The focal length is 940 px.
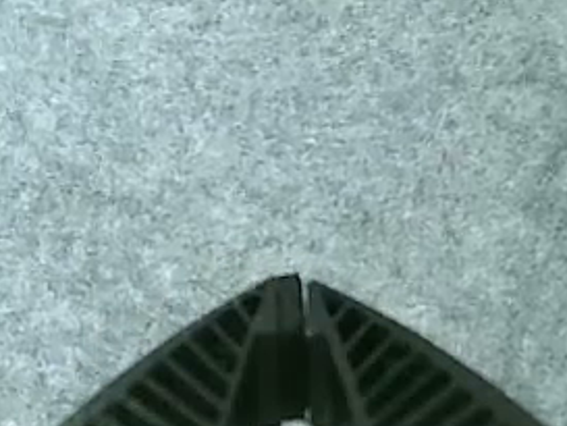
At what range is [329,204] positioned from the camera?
257 mm

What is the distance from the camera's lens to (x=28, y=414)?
30.2cm

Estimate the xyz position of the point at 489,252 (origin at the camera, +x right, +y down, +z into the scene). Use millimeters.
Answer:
(53, 10, 241)

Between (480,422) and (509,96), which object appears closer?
(480,422)

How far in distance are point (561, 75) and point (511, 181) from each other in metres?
0.03

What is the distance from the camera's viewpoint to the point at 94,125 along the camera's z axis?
0.935 ft

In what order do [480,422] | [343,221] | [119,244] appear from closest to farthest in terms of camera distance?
[480,422], [343,221], [119,244]

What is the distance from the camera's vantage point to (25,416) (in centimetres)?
30.3

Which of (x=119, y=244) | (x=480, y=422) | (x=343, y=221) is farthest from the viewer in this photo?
(x=119, y=244)

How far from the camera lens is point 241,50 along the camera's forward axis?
26.4 centimetres

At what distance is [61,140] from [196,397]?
0.645 ft

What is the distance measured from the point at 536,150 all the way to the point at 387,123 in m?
0.04

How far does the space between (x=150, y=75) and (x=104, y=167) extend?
31mm

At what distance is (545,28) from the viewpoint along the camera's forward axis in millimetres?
230

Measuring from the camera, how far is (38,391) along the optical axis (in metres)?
0.30

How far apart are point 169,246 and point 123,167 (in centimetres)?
2.7

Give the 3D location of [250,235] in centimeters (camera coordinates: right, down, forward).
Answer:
(-0.9, 0.6, 26.8)

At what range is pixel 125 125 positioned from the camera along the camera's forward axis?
0.28 m

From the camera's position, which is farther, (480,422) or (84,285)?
(84,285)

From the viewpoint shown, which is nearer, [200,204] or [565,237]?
[565,237]

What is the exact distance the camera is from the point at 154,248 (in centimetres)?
28.0

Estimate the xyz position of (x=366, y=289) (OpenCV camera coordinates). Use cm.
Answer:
(2.3, 2.1, 25.5)
